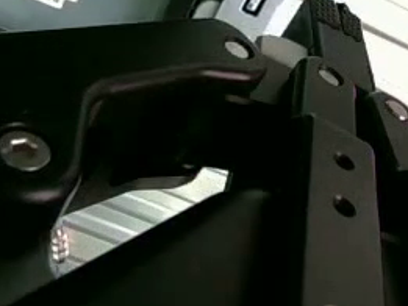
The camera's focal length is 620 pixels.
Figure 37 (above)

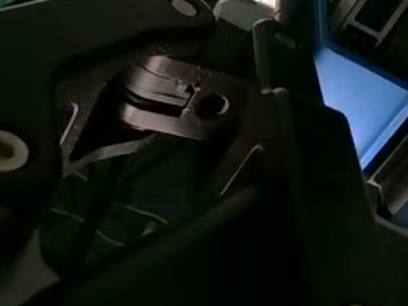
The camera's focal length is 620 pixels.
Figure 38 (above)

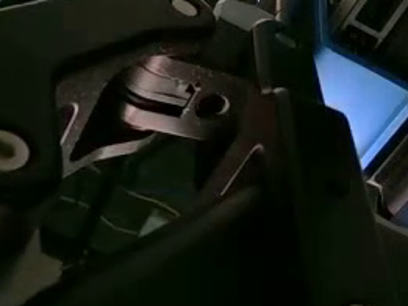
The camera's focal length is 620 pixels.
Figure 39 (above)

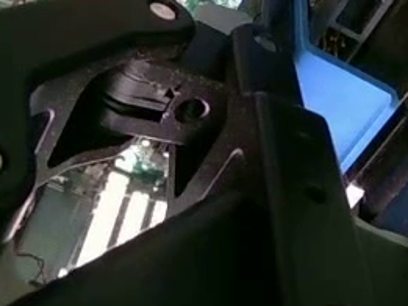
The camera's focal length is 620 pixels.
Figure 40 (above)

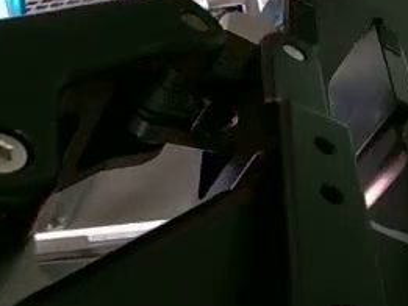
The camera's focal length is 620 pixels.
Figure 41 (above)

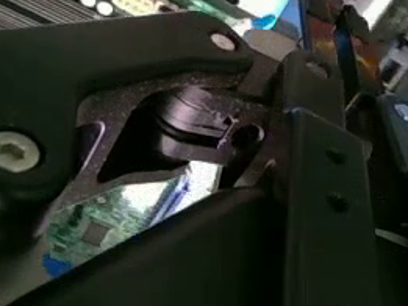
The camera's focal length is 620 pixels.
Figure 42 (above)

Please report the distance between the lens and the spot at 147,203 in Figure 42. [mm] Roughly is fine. It's roughly 417 millimeters from the lens.
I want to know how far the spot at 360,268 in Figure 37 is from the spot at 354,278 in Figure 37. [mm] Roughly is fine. That's roughly 3 millimeters.
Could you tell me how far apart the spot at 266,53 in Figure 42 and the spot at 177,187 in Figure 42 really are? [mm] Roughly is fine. Somewhere around 280 millimeters.
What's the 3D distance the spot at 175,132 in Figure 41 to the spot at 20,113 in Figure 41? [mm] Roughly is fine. I'd say 37 millimeters.
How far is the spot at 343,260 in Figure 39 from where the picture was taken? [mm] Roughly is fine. 75 millimeters from the camera.
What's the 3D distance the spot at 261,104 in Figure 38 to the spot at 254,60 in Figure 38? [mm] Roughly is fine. Looks like 14 millimeters.
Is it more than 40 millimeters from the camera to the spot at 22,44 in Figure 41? Yep
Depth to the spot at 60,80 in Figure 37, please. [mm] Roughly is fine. Estimated at 88 millimeters.
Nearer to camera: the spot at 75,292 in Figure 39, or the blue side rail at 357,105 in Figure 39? It's the spot at 75,292 in Figure 39.
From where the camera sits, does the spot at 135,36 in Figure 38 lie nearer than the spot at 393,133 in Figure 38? Yep
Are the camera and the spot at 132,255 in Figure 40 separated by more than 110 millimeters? Nope
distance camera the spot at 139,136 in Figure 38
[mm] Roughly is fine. Somewhere near 110 millimeters.
